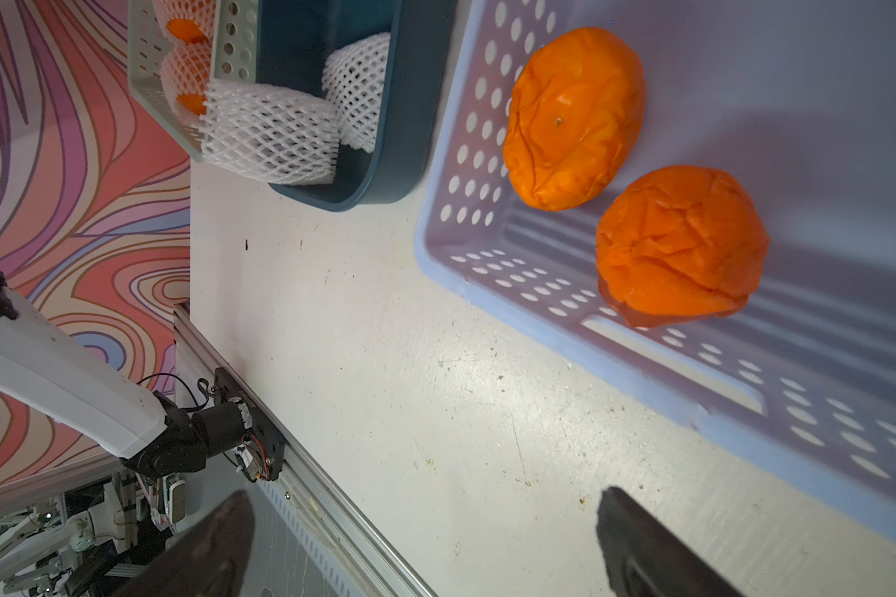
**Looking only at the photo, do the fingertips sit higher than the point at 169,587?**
yes

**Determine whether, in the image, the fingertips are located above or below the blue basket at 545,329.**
below

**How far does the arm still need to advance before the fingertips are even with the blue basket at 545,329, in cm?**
7.4 cm

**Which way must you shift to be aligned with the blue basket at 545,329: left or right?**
right

